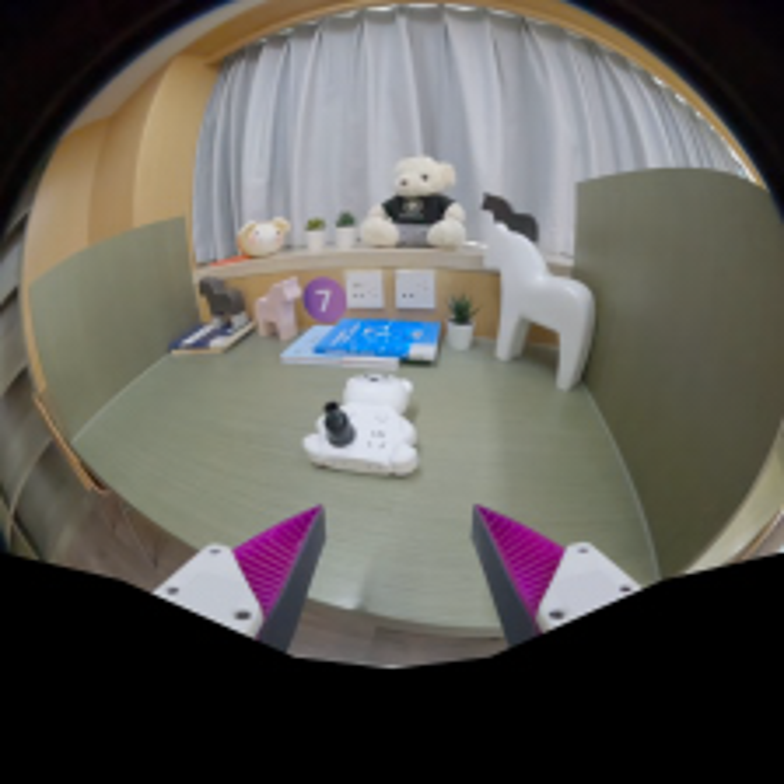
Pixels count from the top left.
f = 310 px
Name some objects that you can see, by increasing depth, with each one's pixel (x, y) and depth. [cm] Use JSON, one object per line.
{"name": "black cylindrical object", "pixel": [337, 428], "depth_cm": 31.9}
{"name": "white bear-shaped object", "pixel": [369, 432], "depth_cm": 34.9}
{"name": "white horse figurine", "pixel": [530, 292], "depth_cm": 46.8}
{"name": "small potted plant", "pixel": [460, 309], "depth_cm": 59.5}
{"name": "blue book", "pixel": [302, 351], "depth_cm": 60.4}
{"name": "blue book", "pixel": [365, 337], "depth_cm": 61.5}
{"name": "cream plush toy", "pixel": [418, 211], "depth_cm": 61.7}
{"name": "white wall socket", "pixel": [414, 288], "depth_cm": 63.7}
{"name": "white wall socket", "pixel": [362, 285], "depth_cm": 66.0}
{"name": "pink horse figurine", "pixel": [274, 313], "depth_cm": 67.2}
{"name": "black horse figurine", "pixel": [225, 302], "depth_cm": 68.2}
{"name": "blue book", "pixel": [211, 337], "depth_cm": 69.0}
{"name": "small potted plant", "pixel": [344, 225], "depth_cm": 69.1}
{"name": "purple round sign", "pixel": [323, 299], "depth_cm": 70.2}
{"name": "cream plush toy", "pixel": [267, 236], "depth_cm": 71.1}
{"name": "small potted plant", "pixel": [316, 229], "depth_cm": 74.1}

